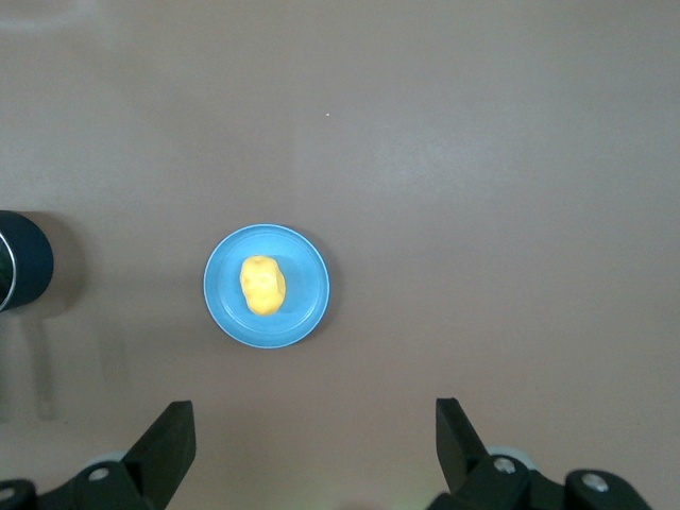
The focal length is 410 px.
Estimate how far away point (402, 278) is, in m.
0.66
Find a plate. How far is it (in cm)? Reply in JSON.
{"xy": [308, 308], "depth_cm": 65.2}
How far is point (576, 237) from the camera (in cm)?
64.2
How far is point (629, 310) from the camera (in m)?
0.65
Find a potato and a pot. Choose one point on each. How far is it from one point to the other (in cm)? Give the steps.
Potato: at (261, 286), depth ≈ 60.5 cm
Pot: at (21, 274), depth ≈ 59.7 cm
Difference across the image ≈ 35.2 cm
Depth difference = 60.5 - 59.7 = 0.8 cm
Straight-line distance = sqrt(difference across the image^2 + depth difference^2) = sqrt(35.2^2 + 0.8^2) = 35.2 cm
